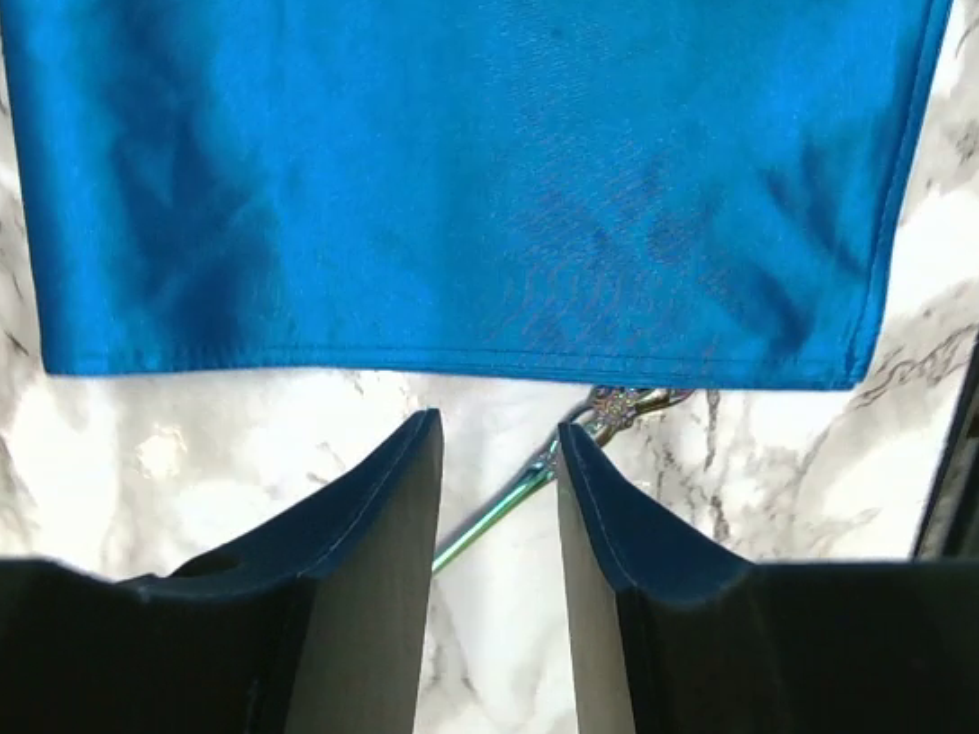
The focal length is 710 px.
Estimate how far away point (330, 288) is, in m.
0.200
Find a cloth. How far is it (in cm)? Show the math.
Position in the image: (567, 144)
Edges: (18, 149), (913, 149)
Apparent span = 913 − 18 = 895 px
True span ≈ 23.6 cm
Depth = focal length × true span / apparent span = 710 × 23.6 / 895 = 18.7 cm
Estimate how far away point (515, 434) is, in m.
0.219
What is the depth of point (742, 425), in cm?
22.1
